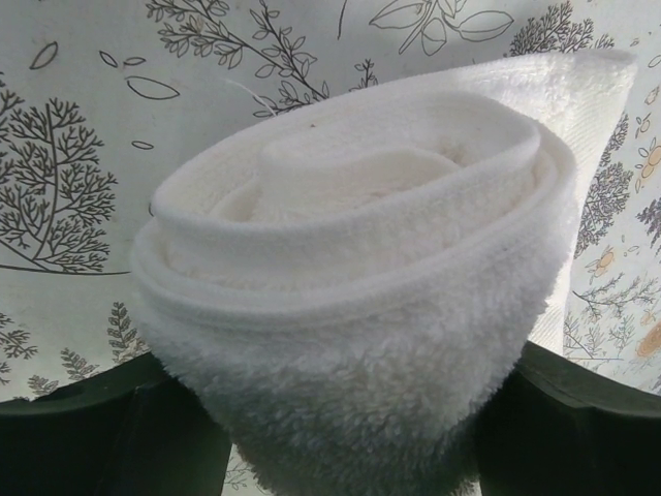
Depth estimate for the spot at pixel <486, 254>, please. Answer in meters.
0.089 m
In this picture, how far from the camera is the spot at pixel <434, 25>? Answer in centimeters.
12.6 cm
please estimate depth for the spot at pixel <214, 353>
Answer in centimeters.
8.6 cm
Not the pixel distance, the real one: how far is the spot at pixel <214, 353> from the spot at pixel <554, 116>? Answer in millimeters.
141 mm
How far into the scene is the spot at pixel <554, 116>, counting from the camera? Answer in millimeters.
155 mm
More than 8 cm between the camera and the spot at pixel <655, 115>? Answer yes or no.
Yes
